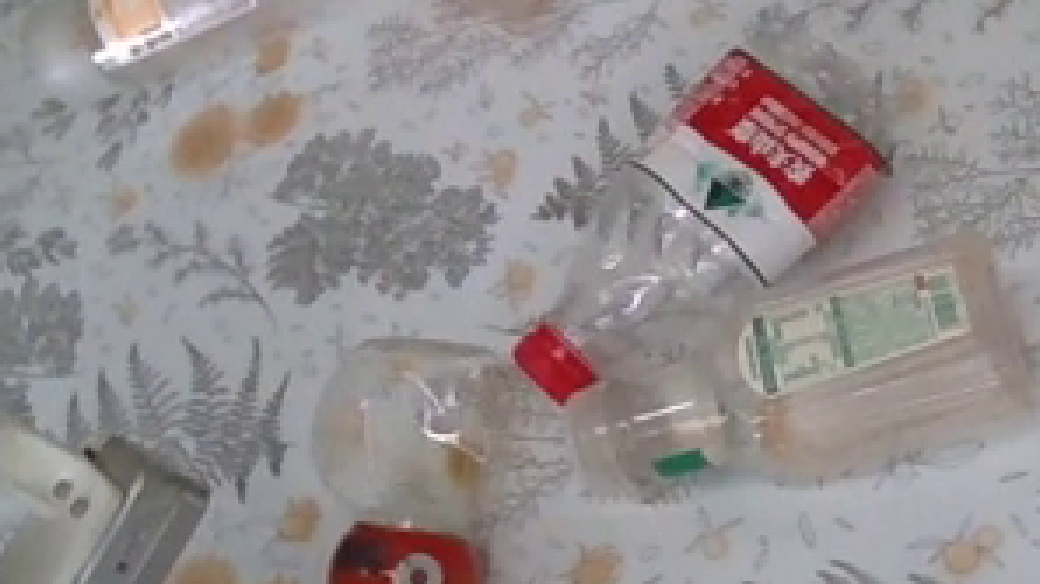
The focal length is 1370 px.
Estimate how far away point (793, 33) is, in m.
0.585
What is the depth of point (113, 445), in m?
0.395
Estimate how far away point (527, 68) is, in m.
0.633
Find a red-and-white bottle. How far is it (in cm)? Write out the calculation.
Position in the image: (768, 159)
Edge pixels: (537, 386), (856, 67)
Span in the image = sqrt((856 - 537)**2 + (386 - 67)**2) = 451 px
Real span ~ 18.6 cm
Distance from the camera = focal length * real span / span in the image = 1370 * 18.6 / 451 = 56.5 cm
